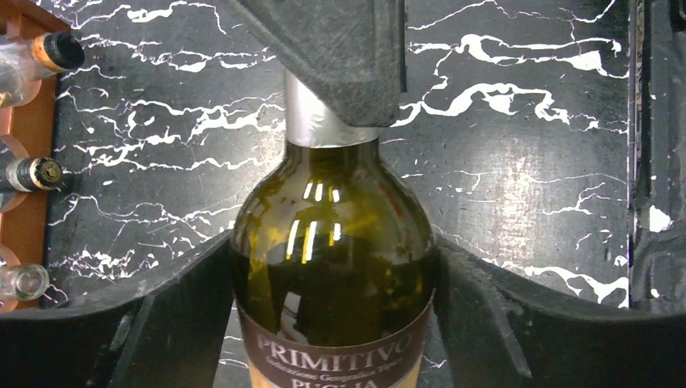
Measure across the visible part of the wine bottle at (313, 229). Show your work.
Actual size: about 6.3 cm
Edges: (234, 229), (430, 229)
Size in pixels = 430 - 234 = 196 px
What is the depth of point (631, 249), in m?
0.217
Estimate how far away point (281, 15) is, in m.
0.074
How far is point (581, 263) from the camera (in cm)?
22.2
